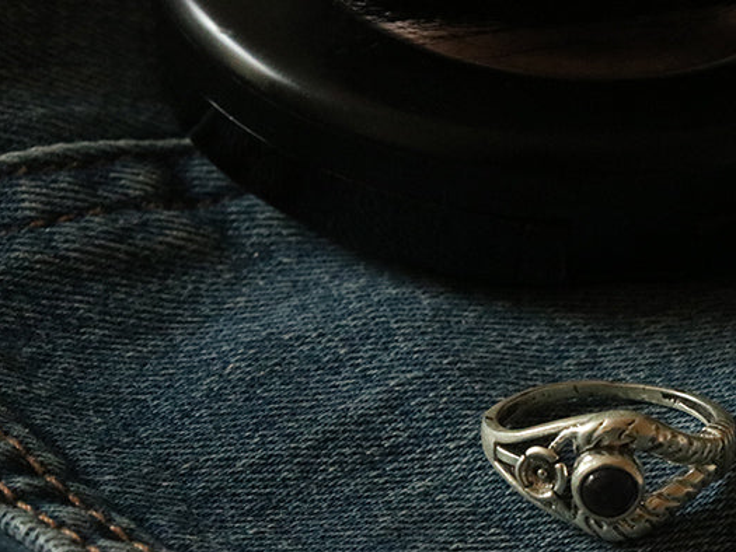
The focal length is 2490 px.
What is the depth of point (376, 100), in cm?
20.8
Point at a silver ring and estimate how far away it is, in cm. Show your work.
Pixel: (604, 453)
Endpoints: (481, 446), (732, 458)
Size in pixels = √((732 − 481)² + (458 − 446)²) = 251 px
Actual size ≈ 2.0 cm
Distance from the camera = focal length × actual size / size in pixels = 2490 × 2.0 / 251 = 19.8 cm
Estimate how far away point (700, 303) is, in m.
0.216
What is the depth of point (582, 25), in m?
0.215
